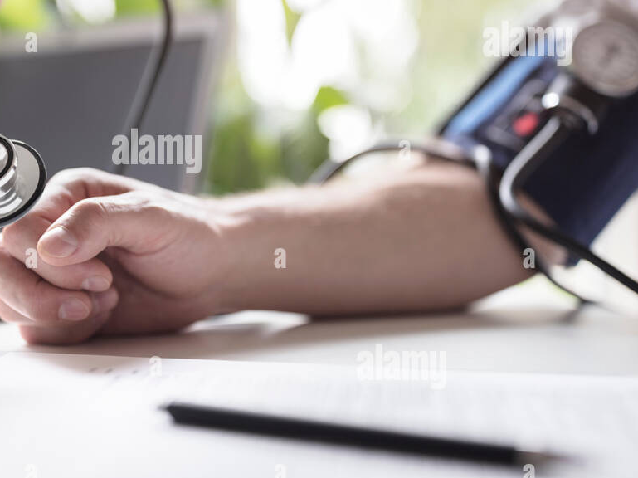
From the camera, the blood pressure cuff seen at (578, 157) is more distant than the black pencil seen at (352, 435) by 284 millimeters.
Straight-line distance, the blood pressure cuff seen at (578, 157) to the black pencil seen at (352, 435): 357 millimeters.
Out of the spot at (448, 443) and the spot at (475, 112), the one further from the camera is the spot at (475, 112).
From the viewpoint of this photo, the spot at (607, 124) is 717 millimeters away.
